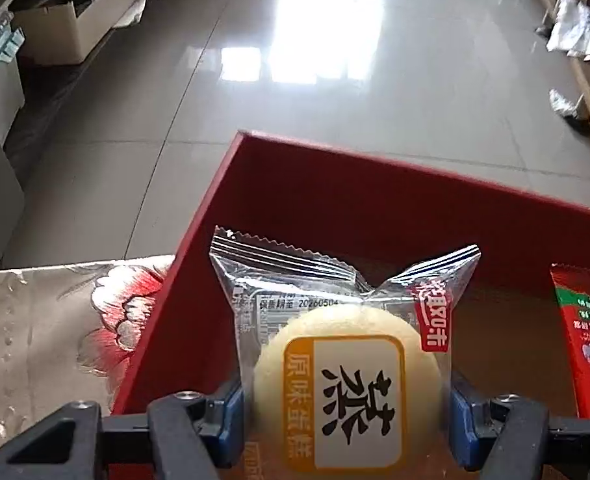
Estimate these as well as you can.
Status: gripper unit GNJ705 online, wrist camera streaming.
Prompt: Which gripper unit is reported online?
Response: The gripper unit reported online is GNJ705.

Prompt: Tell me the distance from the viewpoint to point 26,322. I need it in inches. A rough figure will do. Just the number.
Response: 9

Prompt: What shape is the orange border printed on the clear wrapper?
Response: A square with rounded corners.

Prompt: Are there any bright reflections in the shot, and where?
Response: Yes, bright window-like light reflects off the floor near the top of the image.

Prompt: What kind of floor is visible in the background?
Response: It's a shiny grey tiled floor.

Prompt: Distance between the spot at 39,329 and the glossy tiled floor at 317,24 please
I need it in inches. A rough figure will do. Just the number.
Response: 37

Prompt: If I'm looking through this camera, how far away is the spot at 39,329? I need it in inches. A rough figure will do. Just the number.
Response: 9

